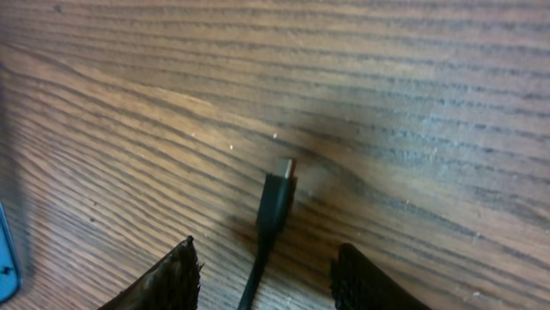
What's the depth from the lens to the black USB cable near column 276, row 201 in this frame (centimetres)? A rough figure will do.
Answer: 10
